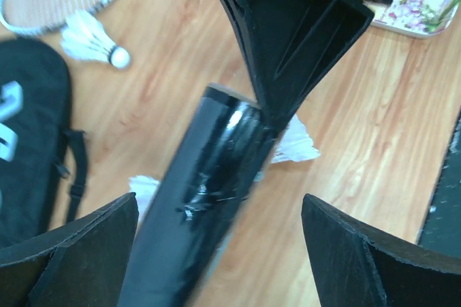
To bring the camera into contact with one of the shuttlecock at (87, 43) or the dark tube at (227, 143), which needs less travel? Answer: the dark tube
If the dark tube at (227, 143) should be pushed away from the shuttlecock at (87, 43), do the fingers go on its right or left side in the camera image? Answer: left
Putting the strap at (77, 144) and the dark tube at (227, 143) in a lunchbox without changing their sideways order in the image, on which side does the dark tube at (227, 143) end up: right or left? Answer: right
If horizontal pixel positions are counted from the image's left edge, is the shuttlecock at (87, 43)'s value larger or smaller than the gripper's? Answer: smaller
